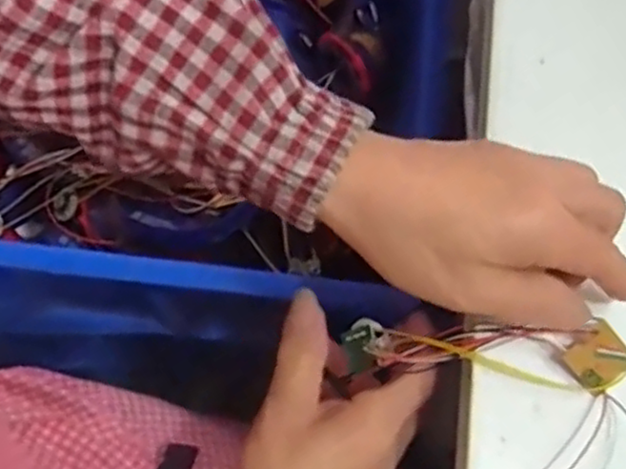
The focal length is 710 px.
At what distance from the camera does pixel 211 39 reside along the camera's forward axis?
0.844ft

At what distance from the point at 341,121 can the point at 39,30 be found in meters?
0.113

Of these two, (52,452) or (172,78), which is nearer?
(172,78)

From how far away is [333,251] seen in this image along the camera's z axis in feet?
1.784

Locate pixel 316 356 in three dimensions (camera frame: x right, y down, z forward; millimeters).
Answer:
(2, 58, 339)

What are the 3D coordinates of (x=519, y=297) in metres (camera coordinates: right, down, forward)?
(0.079, 0.024, 0.271)

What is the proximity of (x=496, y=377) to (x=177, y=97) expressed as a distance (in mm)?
180

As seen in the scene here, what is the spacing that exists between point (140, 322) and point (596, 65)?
47.7 centimetres

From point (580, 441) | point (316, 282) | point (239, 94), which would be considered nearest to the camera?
point (239, 94)

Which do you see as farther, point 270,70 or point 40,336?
point 40,336

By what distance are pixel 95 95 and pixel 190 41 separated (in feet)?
0.146

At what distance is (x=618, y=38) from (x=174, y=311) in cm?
46.3

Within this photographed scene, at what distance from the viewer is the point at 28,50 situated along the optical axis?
261 mm

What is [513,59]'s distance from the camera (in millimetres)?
367

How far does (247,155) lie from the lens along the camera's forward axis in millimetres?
261

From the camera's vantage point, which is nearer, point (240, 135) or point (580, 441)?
point (240, 135)

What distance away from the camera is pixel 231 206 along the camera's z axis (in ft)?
1.717

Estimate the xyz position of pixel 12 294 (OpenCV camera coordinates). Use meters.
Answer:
(-0.281, 0.056, 0.669)

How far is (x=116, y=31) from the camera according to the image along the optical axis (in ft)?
0.821

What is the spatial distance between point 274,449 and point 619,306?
0.171m

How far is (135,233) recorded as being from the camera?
0.532 metres

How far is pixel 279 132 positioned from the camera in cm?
25.9

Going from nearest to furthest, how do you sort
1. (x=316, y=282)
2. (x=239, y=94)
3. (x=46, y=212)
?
1. (x=239, y=94)
2. (x=316, y=282)
3. (x=46, y=212)
